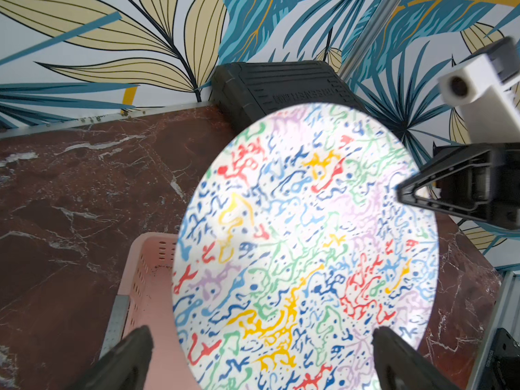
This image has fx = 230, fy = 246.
Q1. Lateral shift needed to align the end effector with the squiggle plate located at (306, 261)? Roughly is fine. Use a full sentence.
A1. Lining my fingers up with the squiggle plate located at (306, 261) takes a sideways move of 36 mm right.

Q2. In gripper-forward terms, how far away is the squiggle plate located at (306, 261) from the tips? Roughly is fine. Use a full sentence.
A2. To be level with the squiggle plate located at (306, 261), the gripper must still advance 84 mm.

